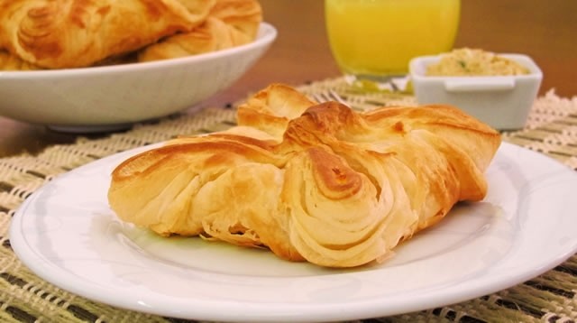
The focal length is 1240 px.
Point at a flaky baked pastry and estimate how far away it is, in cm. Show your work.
Pixel: (311, 177)
Edges: (108, 193), (489, 161)
Apparent span = sqrt((489 - 108)^2 + (193 - 161)^2) = 382 px
Real span ≈ 14.1 cm
Depth = focal length * real span / apparent span = 1240 * 14.1 / 382 = 45.8 cm
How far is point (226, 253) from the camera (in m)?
0.449
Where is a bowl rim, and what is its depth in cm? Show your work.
Pixel: (510, 56)
Edges: (409, 69), (540, 69)
Apparent span = 540 - 409 = 131 px
Real span ≈ 7.1 cm
Depth = focal length * real span / apparent span = 1240 * 7.1 / 131 = 67.2 cm
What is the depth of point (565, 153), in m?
0.579
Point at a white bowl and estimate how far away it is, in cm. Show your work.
Pixel: (480, 92)
Edges: (413, 83), (535, 98)
Apparent span = sqrt((535 - 413)^2 + (98 - 83)^2) = 123 px
Real span ≈ 6.3 cm
Depth = focal length * real span / apparent span = 1240 * 6.3 / 123 = 63.5 cm
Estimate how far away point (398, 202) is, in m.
0.443
